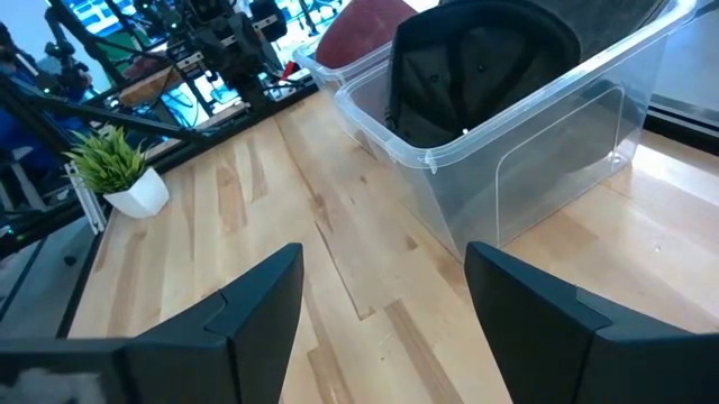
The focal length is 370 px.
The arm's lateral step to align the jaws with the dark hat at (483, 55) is 4.7 in right.
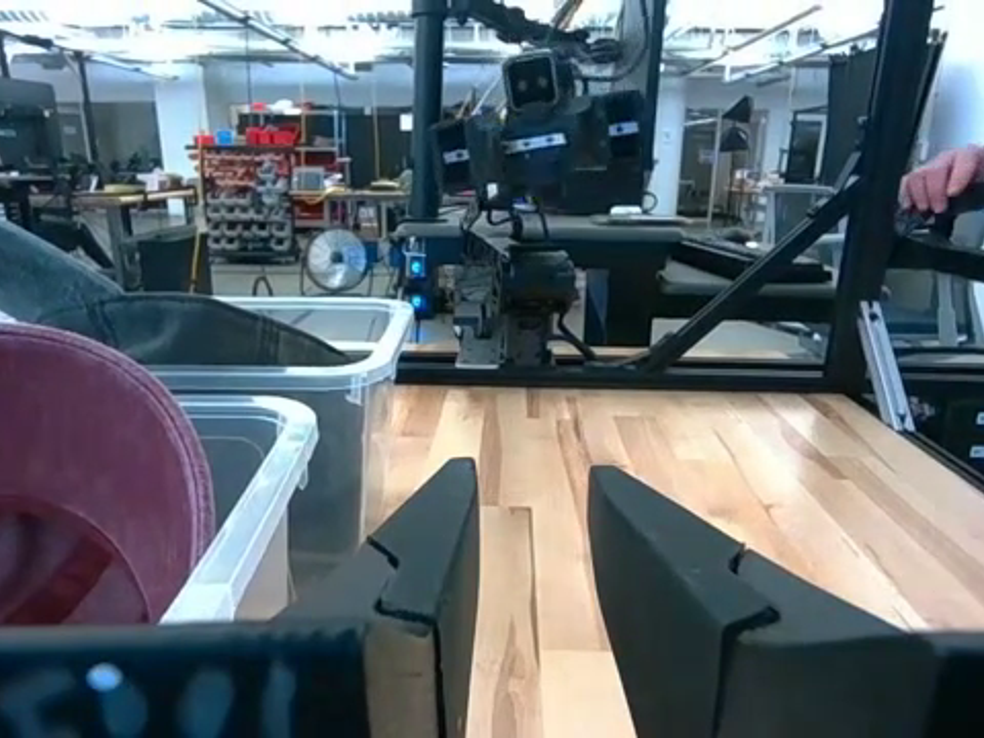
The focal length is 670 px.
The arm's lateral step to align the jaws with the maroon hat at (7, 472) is 7.0 in left.
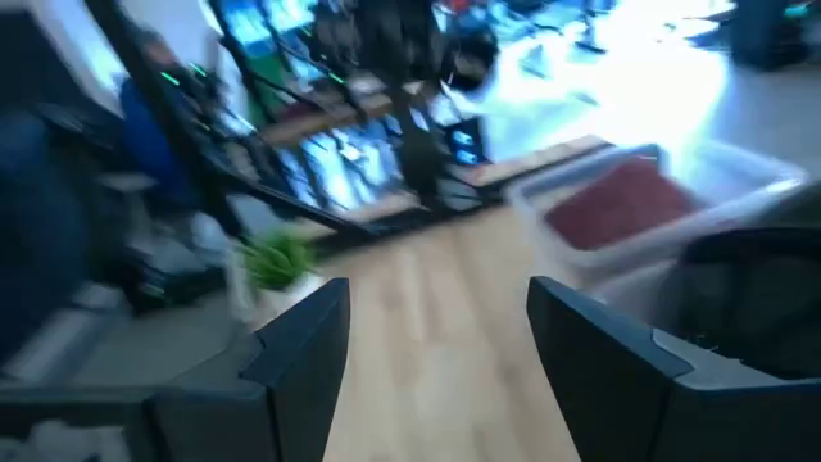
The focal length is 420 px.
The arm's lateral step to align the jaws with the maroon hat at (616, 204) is 7.9 in right.
